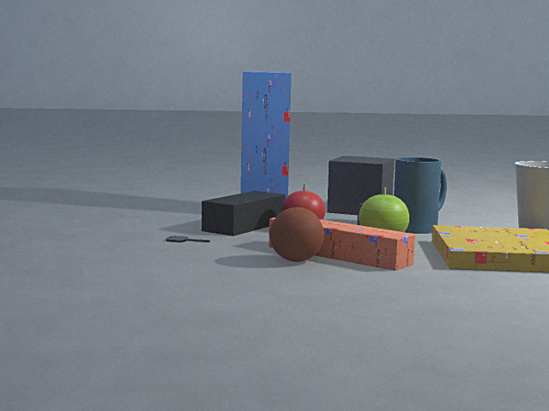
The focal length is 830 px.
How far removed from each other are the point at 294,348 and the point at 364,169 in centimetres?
67.5

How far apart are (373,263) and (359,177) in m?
0.362

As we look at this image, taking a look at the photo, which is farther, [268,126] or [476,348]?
[268,126]

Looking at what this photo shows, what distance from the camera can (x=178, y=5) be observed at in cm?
436.6

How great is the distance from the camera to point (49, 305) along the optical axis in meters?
0.808

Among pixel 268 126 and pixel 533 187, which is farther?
pixel 268 126

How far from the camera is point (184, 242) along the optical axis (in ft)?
3.643

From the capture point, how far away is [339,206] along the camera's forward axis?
1360 millimetres

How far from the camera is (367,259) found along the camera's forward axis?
1.003 meters

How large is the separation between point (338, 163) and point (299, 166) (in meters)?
0.665

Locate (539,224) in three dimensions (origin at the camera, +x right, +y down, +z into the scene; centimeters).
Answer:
(37.3, 2.7, 116.2)

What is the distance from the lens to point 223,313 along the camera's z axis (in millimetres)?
794

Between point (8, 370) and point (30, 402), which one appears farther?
point (8, 370)

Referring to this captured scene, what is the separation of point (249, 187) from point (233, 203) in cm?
13.8

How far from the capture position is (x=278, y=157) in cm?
129.4

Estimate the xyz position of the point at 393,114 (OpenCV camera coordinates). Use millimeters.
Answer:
(658, -506, 4588)

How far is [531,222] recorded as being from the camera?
1.168m
